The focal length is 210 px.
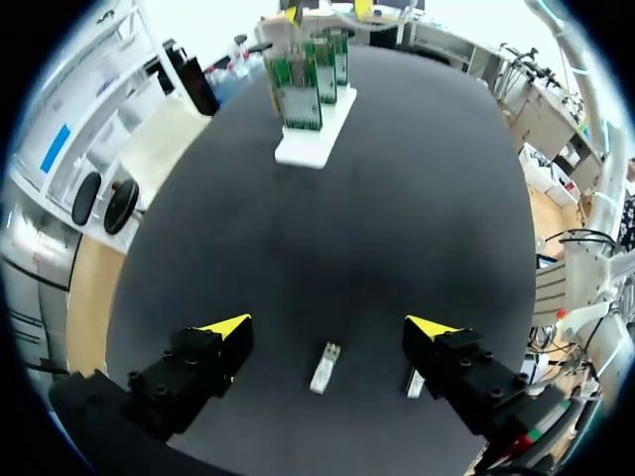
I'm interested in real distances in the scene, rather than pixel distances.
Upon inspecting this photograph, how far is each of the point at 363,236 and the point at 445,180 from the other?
16.0 centimetres

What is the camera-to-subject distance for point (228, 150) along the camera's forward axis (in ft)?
1.019

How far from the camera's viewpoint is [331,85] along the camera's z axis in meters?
0.250

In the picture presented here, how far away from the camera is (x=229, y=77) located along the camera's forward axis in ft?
4.019

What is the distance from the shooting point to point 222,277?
229 millimetres

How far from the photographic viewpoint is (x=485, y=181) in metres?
0.261

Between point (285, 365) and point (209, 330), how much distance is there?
146 millimetres

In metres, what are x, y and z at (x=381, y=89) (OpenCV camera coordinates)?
(0.119, -0.335, 0.357)

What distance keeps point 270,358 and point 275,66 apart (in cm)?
32.7

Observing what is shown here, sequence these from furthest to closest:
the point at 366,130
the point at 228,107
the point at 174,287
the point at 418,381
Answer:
1. the point at 228,107
2. the point at 366,130
3. the point at 174,287
4. the point at 418,381

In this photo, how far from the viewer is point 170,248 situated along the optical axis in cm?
24.8

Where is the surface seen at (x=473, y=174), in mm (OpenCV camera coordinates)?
(240, -112, 267)

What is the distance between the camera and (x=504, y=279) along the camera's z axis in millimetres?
205

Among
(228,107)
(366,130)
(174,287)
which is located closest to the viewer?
(174,287)

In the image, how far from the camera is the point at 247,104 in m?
0.364

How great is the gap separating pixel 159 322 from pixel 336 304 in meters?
0.251

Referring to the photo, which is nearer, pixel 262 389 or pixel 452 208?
pixel 262 389

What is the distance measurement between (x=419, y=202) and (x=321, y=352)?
0.216m

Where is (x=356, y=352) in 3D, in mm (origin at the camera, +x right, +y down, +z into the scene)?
(30, 114, 193)

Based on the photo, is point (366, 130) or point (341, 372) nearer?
point (341, 372)

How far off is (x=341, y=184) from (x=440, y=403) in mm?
301

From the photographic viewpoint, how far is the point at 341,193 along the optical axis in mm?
262

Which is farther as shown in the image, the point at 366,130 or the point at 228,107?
the point at 228,107
